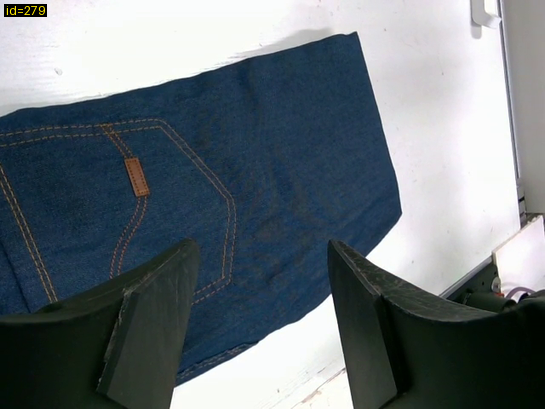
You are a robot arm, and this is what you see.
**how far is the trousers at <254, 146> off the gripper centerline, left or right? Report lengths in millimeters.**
11mm to the left.

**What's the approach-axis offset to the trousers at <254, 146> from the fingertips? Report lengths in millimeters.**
144mm.

